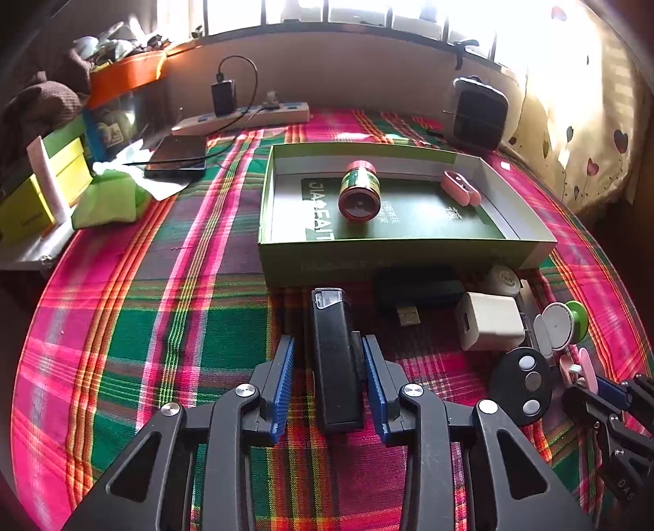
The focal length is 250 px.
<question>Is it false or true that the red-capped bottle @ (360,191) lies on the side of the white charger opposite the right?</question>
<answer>true</answer>
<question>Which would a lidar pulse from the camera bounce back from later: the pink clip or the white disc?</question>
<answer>the pink clip</answer>
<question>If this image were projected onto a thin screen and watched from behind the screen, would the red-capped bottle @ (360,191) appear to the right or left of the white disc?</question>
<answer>right</answer>
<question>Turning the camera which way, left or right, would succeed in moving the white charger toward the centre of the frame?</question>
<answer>right</answer>
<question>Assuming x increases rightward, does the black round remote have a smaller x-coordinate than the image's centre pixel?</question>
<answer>no</answer>
